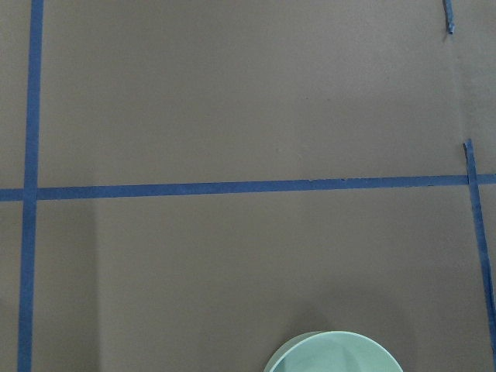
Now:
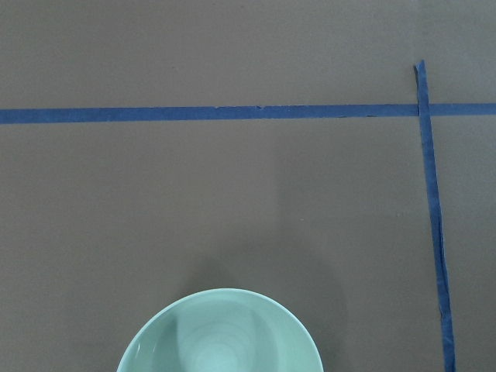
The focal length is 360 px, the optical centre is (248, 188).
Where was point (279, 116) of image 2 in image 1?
[358, 186]
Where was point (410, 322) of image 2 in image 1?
[468, 356]
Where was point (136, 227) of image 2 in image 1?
[251, 277]
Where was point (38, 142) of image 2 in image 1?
[176, 210]
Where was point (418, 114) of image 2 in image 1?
[468, 183]
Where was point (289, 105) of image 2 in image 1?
[366, 178]
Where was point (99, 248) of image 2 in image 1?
[223, 294]
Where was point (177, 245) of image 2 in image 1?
[282, 292]
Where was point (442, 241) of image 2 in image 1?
[492, 288]
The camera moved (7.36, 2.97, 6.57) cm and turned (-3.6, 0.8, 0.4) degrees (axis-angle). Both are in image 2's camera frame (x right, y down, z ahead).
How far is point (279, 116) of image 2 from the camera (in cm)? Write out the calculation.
Same point in image 1: (358, 186)
Lens distortion: small
With the camera's turn undone = (358, 186) rotated by (3.6, -0.8, -0.4) degrees = (353, 163)
Parallax in x = 353 − 279 = 74 px
Pixels from centre = 353 − 248 = 105 px
Depth = (focal length × move right − pixels from centre × move ahead) ÷ parallax = (360 × 7.36 − 105 × 6.57) ÷ 74 = (2649.6 − 689.85) ÷ 74 = 1959.75 ÷ 74 = 26.5 cm
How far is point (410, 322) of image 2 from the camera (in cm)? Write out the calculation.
Same point in image 1: (468, 356)
Lens distortion: small
With the camera's turn undone = (468, 356) rotated by (3.6, -0.8, -0.4) degrees = (457, 327)
Parallax in x = 457 − 410 = 47 px
Pixels from centre = 457 − 248 = 209 px
Depth = (focal length × move right − pixels from centre × move ahead) ÷ parallax = (360 × 7.36 − 209 × 6.57) ÷ 47 = (2649.6 − 1373.13) ÷ 47 = 1276.47 ÷ 47 = 27.2 cm
